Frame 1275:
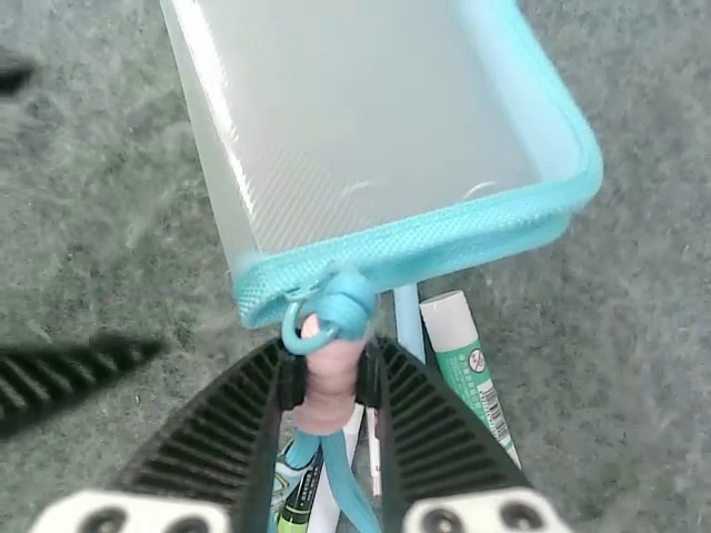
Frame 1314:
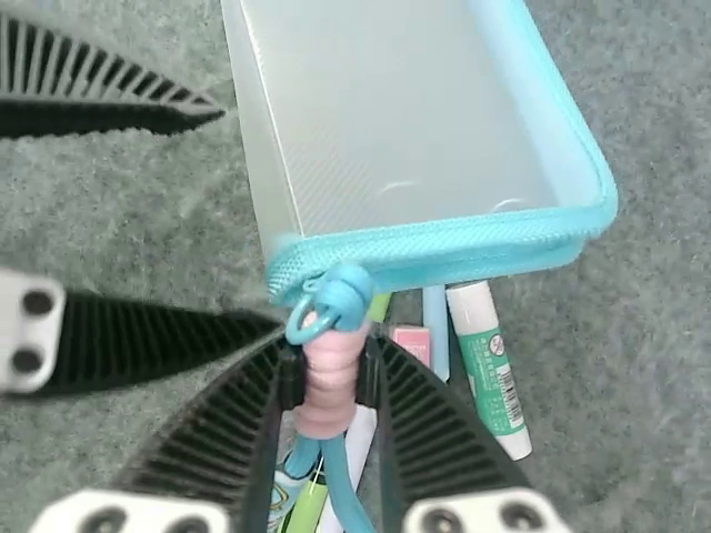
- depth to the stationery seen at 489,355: 22.4 cm
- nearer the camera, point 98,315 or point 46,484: point 98,315
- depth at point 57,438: 21.5 cm
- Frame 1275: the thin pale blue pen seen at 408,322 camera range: 21.6 cm
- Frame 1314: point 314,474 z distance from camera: 21.8 cm
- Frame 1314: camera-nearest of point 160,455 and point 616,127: point 160,455
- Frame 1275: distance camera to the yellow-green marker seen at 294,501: 20.0 cm
